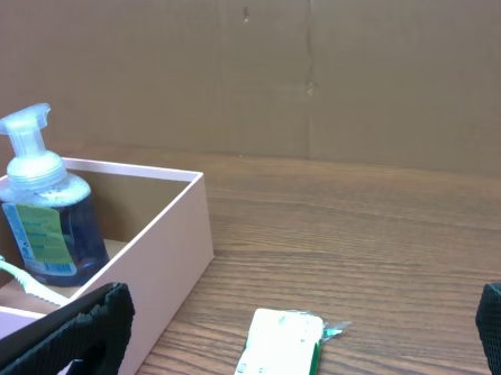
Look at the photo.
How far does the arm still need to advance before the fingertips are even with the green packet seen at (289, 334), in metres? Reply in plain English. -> Moving straight along its axis, the tool tip reaches the level of the green packet seen at (289, 334) after 0.132 metres.
